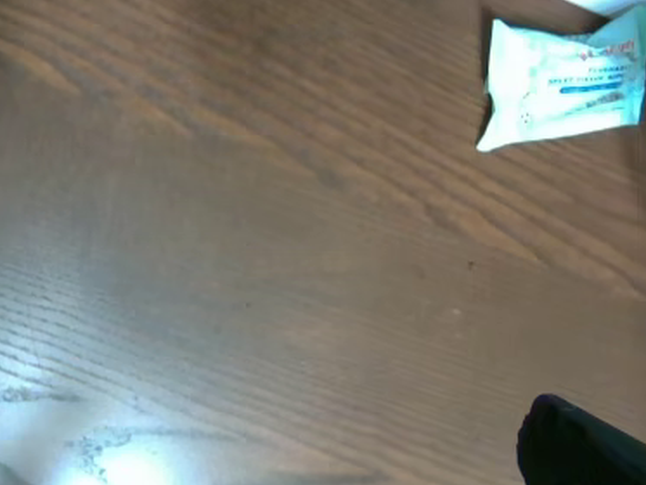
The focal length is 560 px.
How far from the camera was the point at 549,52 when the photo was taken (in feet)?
1.360

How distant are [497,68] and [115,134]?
268 millimetres

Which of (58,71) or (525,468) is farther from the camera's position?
(58,71)

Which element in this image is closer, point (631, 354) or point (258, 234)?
point (258, 234)

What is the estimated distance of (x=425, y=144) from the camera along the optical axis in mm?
405

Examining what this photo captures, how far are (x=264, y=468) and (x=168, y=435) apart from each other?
0.071 meters

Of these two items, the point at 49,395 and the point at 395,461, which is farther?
the point at 395,461

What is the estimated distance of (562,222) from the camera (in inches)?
17.54

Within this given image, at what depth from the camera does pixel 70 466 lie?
35.0 centimetres

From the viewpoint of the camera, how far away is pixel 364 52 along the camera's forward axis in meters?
0.384

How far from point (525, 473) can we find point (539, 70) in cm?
37.0

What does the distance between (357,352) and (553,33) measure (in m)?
0.270

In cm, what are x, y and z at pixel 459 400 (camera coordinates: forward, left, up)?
(43.3, -9.8, -11.6)

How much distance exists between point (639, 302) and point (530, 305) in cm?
9.7

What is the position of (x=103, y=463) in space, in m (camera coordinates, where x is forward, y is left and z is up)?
(0.356, 0.145, -0.145)

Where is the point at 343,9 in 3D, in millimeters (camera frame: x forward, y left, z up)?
(377, -13, 156)

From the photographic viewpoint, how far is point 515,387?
1.464 ft

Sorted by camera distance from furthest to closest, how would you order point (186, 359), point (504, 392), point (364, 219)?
point (504, 392) → point (364, 219) → point (186, 359)

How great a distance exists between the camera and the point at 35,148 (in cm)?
32.4

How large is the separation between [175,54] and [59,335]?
19.3 centimetres

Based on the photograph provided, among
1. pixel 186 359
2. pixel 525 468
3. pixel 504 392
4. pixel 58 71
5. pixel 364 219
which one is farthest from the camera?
pixel 504 392

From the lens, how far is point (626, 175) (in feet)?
1.508

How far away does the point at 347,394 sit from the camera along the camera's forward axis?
40.5cm
